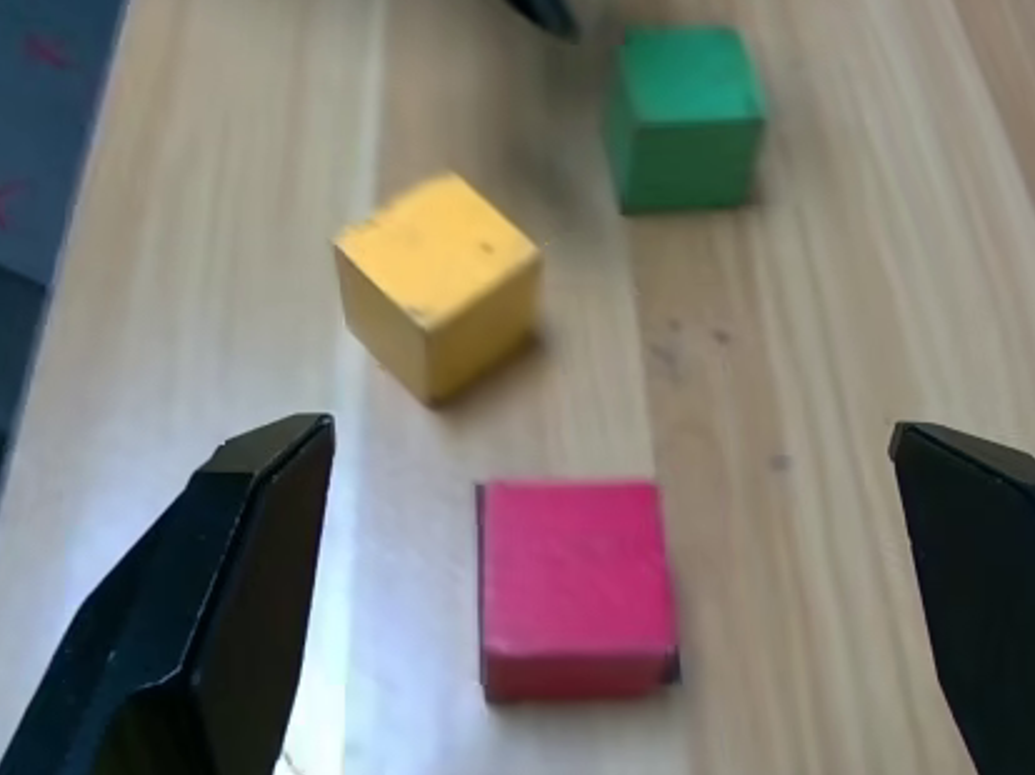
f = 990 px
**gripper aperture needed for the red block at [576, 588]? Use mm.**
41 mm.

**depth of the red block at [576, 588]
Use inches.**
8.3 in.

